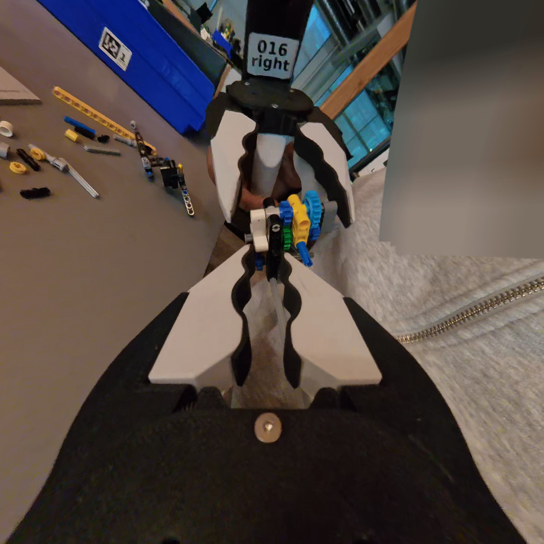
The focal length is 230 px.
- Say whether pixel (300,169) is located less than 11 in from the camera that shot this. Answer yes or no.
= Yes
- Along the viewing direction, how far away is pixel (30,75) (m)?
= 0.222
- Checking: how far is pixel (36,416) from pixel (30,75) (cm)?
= 31.1
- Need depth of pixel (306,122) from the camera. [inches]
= 7.1
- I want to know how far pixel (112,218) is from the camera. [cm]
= 19.4
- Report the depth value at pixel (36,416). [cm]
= 10.1
